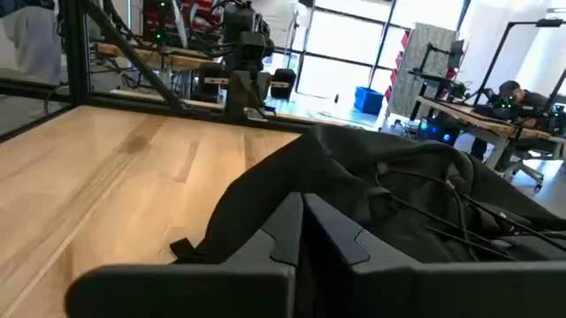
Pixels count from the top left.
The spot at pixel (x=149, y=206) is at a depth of 13.8 inches.
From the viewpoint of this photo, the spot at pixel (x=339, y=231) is 2.9 inches away.
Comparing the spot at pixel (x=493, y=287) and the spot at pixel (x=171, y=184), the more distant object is the spot at pixel (x=171, y=184).
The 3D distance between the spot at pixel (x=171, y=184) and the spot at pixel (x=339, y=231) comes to 14.6 inches.
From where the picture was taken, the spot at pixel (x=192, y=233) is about 12.7 inches away.
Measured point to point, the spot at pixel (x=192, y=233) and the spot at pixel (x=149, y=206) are 2.9 inches apart.
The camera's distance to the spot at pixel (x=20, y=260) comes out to 9.9 inches.
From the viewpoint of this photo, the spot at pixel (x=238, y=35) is 21.6 inches away.
